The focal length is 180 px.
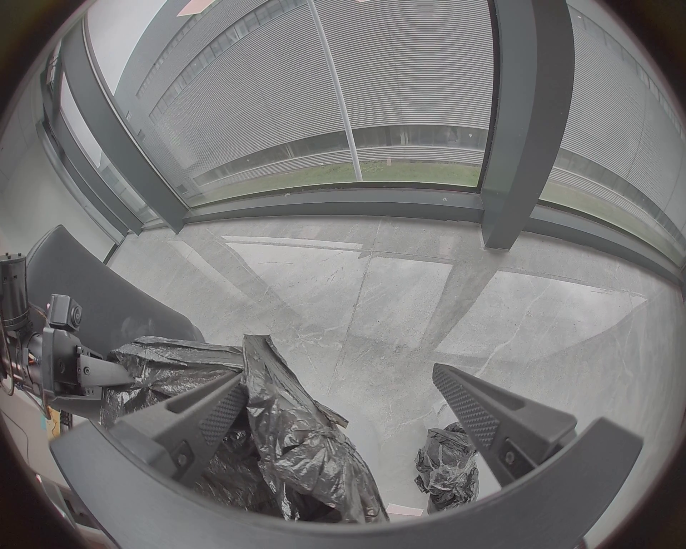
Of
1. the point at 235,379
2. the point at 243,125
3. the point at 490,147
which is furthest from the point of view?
the point at 243,125

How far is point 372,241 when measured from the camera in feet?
1.462

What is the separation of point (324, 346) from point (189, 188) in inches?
40.39

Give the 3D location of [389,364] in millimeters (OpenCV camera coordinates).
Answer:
(83, 151, 292)

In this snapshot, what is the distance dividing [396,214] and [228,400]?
0.496 meters

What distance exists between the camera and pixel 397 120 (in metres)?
0.323

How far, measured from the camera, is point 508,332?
0.253 meters

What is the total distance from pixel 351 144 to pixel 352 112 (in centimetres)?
8.2

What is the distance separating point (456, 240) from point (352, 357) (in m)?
0.347

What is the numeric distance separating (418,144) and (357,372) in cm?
50.1

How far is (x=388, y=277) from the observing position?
0.383 m

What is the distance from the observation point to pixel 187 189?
744mm

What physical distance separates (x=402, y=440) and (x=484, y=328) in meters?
0.235

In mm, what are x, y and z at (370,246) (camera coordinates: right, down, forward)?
(71, -71, 438)

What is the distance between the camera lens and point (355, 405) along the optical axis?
0.883ft

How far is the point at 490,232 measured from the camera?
1.077 ft

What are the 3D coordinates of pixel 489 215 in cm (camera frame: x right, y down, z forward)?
(32.6, -13.2, 32.7)

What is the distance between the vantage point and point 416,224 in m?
0.438

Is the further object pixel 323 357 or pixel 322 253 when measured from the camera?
pixel 322 253

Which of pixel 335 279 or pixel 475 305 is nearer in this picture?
pixel 475 305

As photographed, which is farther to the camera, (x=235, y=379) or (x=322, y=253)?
(x=322, y=253)

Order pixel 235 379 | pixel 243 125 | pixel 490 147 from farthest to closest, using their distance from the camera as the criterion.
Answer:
pixel 243 125
pixel 490 147
pixel 235 379

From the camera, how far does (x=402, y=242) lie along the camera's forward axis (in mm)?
420
